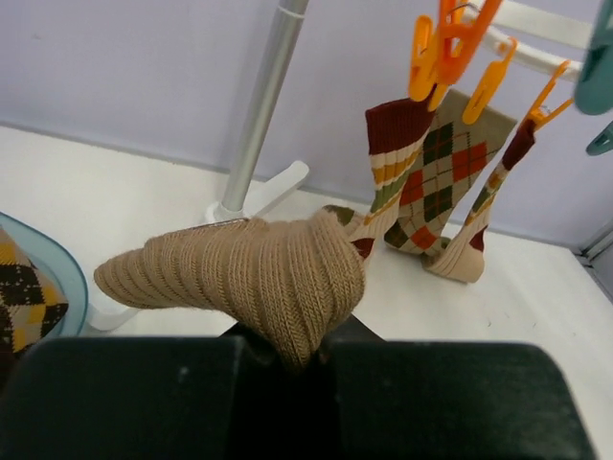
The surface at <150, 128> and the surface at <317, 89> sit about 235 mm from each other.
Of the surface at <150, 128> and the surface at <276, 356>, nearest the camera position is the surface at <276, 356>.
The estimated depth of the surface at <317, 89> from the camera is 498 mm.
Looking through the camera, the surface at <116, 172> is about 470 mm away.
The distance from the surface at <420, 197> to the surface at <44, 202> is 417 mm.
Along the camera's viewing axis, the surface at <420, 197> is 437 mm out.
